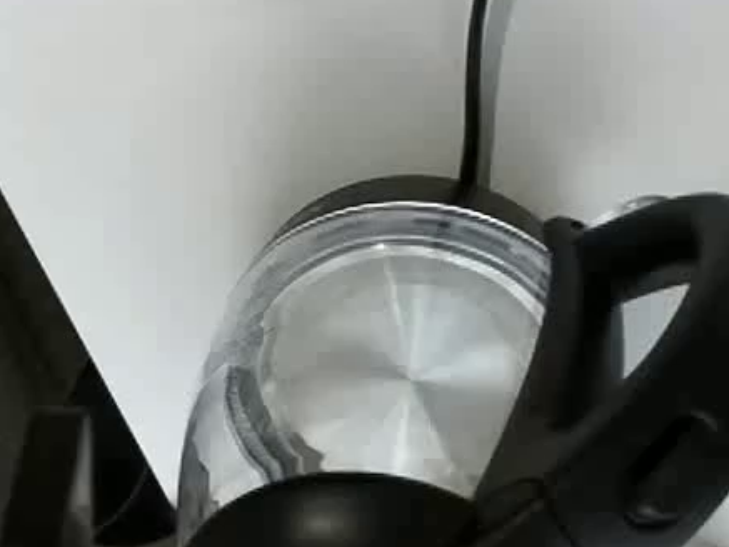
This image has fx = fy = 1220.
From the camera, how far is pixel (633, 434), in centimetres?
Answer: 32 cm
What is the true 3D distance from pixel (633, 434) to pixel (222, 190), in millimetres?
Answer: 240 mm
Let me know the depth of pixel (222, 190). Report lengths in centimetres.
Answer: 51 cm
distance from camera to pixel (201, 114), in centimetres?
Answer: 50 cm
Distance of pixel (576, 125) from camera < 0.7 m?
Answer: Yes
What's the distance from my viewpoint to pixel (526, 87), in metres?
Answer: 0.48 m
